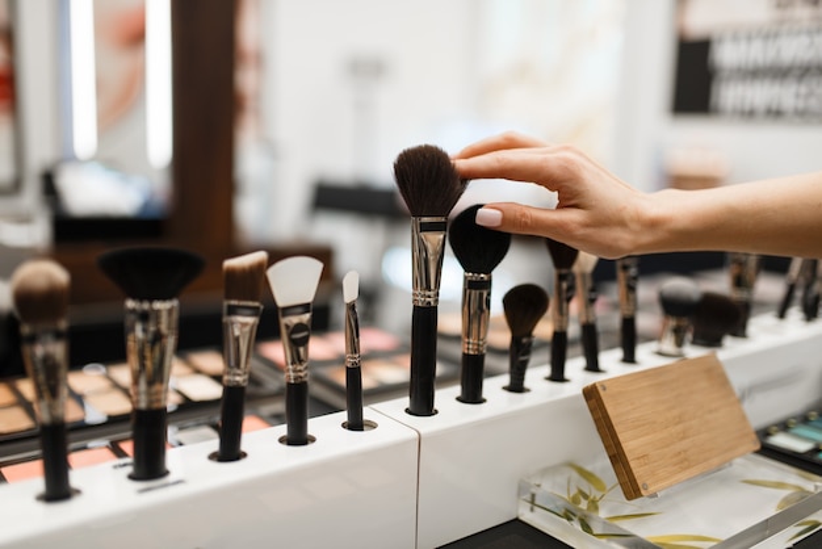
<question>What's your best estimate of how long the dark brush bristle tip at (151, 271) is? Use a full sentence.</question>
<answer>The real-world length of the dark brush bristle tip at (151, 271) comes to approximately 5.0 cm.</answer>
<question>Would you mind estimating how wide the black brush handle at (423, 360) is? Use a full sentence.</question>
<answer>The estimated width of the black brush handle at (423, 360) is 1.5 cm.</answer>
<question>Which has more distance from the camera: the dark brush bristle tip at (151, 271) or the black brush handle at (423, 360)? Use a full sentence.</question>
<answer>From the camera's viewpoint, the farther of the black brush handle at (423, 360) and the dark brush bristle tip at (151, 271) is the black brush handle.</answer>
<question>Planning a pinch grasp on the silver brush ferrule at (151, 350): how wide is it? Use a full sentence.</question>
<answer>From the image, the width of the silver brush ferrule at (151, 350) is estimated at 2.4 cm.</answer>
